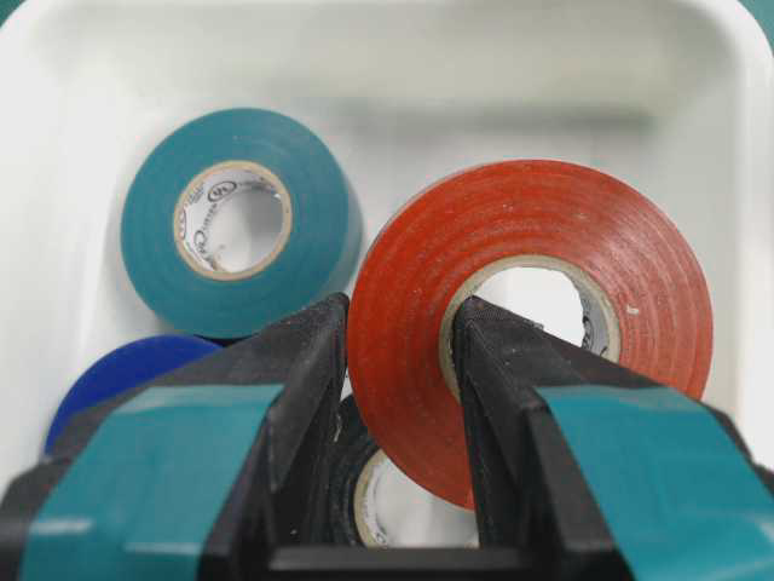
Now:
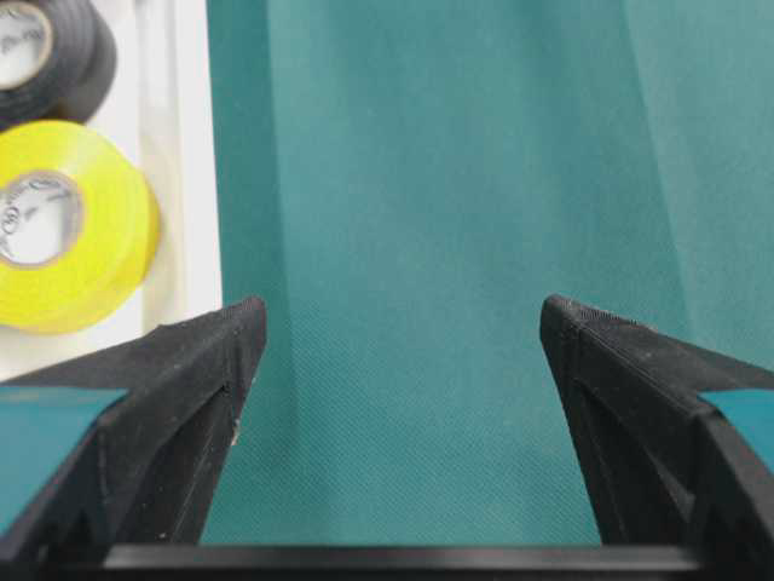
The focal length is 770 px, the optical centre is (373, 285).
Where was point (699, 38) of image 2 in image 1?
out of view
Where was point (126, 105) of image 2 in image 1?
out of view
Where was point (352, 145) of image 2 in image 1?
out of view
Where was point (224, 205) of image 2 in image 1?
out of view
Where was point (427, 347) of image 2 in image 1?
out of view
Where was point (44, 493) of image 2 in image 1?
on the gripper
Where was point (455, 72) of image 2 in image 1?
out of view
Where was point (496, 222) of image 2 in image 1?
out of view
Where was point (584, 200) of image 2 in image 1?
out of view
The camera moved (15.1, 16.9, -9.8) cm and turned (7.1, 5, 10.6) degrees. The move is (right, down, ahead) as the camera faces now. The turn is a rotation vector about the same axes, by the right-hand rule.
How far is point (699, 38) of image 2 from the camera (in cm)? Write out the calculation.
Match in image 1: out of view, so can't triangulate
Depth by eye ≈ 28.5 cm
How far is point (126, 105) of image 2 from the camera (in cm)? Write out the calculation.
Match in image 1: out of view, so can't triangulate
Depth by eye ≈ 30.3 cm
